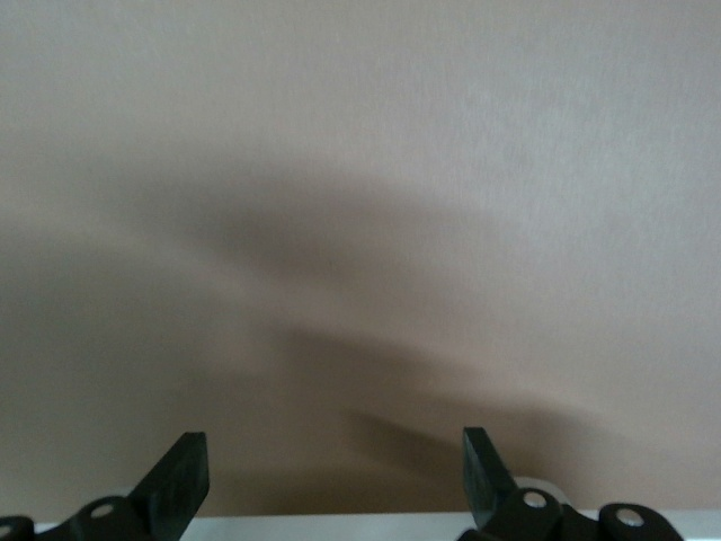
> Please tell me the depth of pixel (425, 246) as seen from the camera. Reply in plain English.
The picture puts pixel (425, 246) at a depth of 18.7 cm.
> Distance from pixel (519, 444) to pixel (214, 185)? Reply in plain English.
Pixel (519, 444) lies at a distance from pixel (214, 185) of about 18.2 cm.
> How much distance lies between pixel (425, 246) and pixel (116, 362), point to point? Reply in plain English.
Pixel (425, 246) and pixel (116, 362) are 16.2 cm apart.
> Range to pixel (116, 362)? Reply in plain English.
Looking through the camera, pixel (116, 362) is about 21.6 cm away.
> What's the camera's distance to pixel (519, 444)? Reply in plain English.
From the lens, pixel (519, 444) is about 20.2 cm away.
> For this image, determine the depth of pixel (214, 185). Reply in plain English.
Pixel (214, 185) lies at roughly 19.1 cm from the camera.
> How far off is pixel (7, 307) from pixel (555, 25)? Reply in plain English.
The distance of pixel (555, 25) from pixel (7, 307) is about 27.9 cm.
